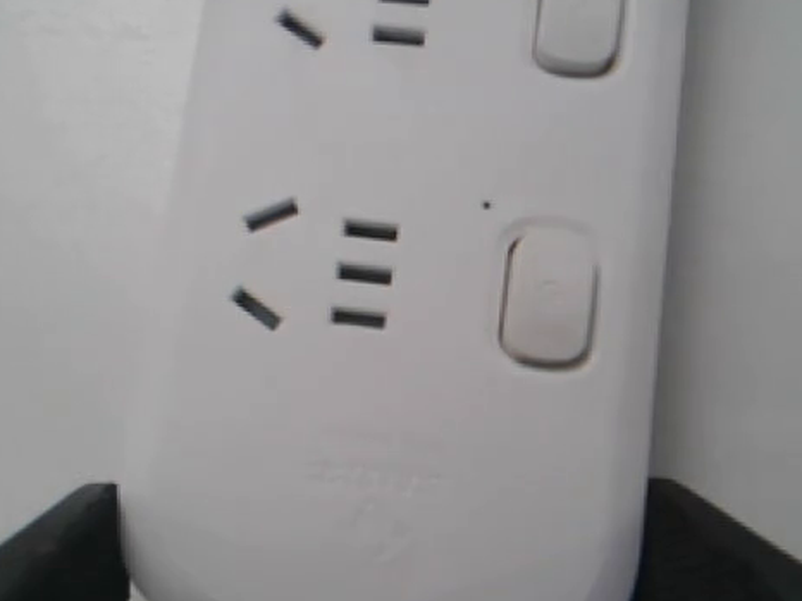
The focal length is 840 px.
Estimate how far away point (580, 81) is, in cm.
11.5
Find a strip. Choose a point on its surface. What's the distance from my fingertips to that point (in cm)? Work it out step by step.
Where the fingertips would meet: at (382, 576), depth ≈ 12.0 cm
Strip: at (393, 407), depth ≈ 10.6 cm
Forward = object depth - fingertip depth = 10.6 - 12.0 = -1.4 cm
Right of the fingertips ≈ 0.1 cm
Down from the fingertips ≈ -2.5 cm
Distance = √(forward² + right² + down²) = √((-1.4)² + 0.1² + (-2.5)²) = 2.9 cm
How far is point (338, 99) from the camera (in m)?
0.11
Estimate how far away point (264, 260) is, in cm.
10.9
